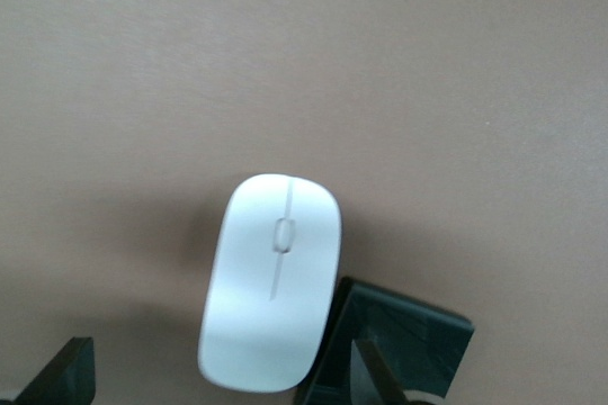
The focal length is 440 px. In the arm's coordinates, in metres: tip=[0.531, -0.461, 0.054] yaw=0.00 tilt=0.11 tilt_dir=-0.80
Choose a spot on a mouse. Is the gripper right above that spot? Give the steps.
Mouse: pixel (271, 286)
Spot straight below the gripper: (222, 299)
Offset right in the image ~ 0.024 m
Offset up in the image ~ 0.006 m
Image right, in the arm's axes = (cos(yaw), sin(yaw)) = (cos(0.00), sin(0.00)) = (1.000, 0.000)
Image up, in the arm's axes = (-sin(yaw), cos(yaw)) = (0.000, 1.000)
Move = offset right * image right + offset up * image up = 0.024 * (1.000, 0.000) + 0.006 * (0.000, 1.000) = (0.024, 0.006) m
Target = tip + move = (0.531, -0.461) + (0.024, 0.006) = (0.555, -0.455) m
Distance to move = sqrt(0.024**2 + 0.006**2) = 0.025 m
Lined up (within 0.02 m)? 0.025 >= 0.02, so no
